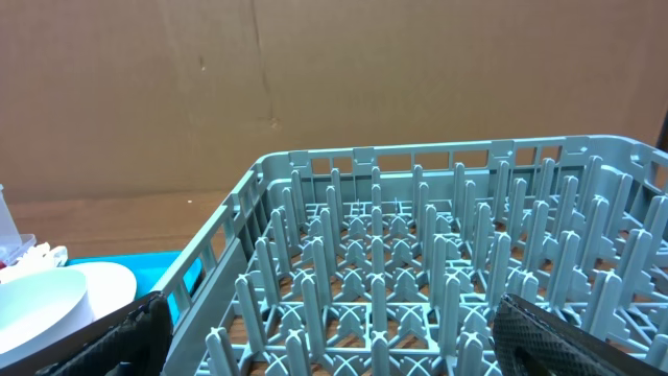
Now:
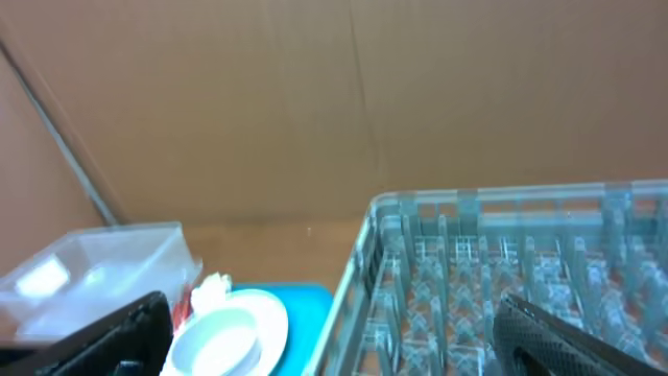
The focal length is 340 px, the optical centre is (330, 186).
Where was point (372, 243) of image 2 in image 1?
[254, 195]
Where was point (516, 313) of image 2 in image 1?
on the gripper
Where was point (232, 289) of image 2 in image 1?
[67, 262]
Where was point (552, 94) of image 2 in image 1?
[446, 54]
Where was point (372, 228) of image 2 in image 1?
[256, 178]
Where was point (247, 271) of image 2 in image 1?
[100, 243]
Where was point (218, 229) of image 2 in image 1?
[72, 202]
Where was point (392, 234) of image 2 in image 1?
[282, 193]
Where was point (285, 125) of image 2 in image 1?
[162, 71]
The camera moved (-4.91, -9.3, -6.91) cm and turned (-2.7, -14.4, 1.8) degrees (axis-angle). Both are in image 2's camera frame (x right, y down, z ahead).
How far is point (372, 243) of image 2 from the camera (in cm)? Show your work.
Same point in image 1: (254, 195)
Lens distortion: small
Without the rotation = (254, 195) rotated by (2.7, 14.4, -1.8) degrees = (341, 180)
Parallax in y = 180 − 243 = -63 px
Pixels from centre = 180 − 186 = -6 px
Depth = (focal length × move down − pixels from centre × move ahead) / parallax = (340 × (-9.3) − (-6) × (-6.91)) / (-63) = (-3162 − 41.46) / (-63) = -3203.46 / (-63) = 50.8 cm
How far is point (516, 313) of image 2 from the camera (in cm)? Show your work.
Same point in image 1: it moves with the camera, so can't triangulate
Depth ≈ 8.4 cm
